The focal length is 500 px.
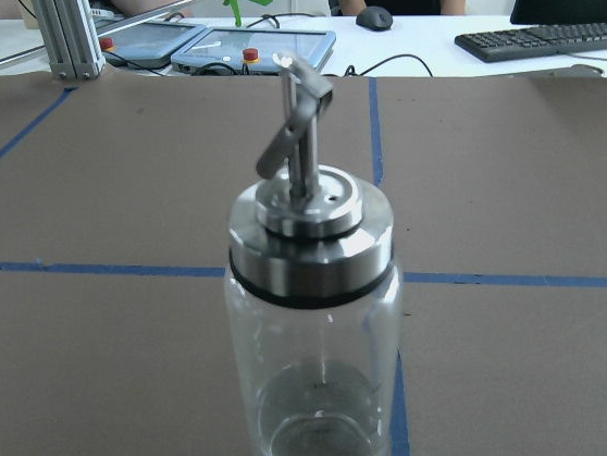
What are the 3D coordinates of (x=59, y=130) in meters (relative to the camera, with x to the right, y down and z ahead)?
(-0.282, -0.113, 0.583)

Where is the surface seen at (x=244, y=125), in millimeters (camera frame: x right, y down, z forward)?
(-68, -118, 581)

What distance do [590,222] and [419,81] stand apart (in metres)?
0.335

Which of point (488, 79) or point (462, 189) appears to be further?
point (488, 79)

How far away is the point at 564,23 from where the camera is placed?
74.9 centimetres

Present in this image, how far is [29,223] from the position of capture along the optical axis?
17.21 inches

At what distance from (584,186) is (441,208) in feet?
0.467

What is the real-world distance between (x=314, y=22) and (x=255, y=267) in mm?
1229

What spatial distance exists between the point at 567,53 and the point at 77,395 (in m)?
1.105

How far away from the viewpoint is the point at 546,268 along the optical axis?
375 millimetres

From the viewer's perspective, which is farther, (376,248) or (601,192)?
(601,192)

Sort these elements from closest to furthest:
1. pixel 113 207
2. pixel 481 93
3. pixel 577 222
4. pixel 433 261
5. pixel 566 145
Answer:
pixel 433 261, pixel 577 222, pixel 113 207, pixel 566 145, pixel 481 93

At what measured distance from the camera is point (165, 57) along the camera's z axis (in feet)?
3.305

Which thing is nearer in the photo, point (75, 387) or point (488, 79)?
point (75, 387)

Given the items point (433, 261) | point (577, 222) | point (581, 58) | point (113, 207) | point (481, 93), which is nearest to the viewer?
point (433, 261)

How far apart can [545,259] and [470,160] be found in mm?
154

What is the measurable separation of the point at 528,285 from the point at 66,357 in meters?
0.316

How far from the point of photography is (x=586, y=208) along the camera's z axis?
0.435 metres

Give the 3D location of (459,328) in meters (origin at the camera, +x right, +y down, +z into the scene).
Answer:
(0.103, 0.066, 0.330)

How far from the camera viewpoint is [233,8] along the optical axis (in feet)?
3.962

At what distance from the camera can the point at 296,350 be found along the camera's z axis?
0.500 feet

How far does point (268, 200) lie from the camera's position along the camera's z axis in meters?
0.147

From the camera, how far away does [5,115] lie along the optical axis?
61.6 centimetres
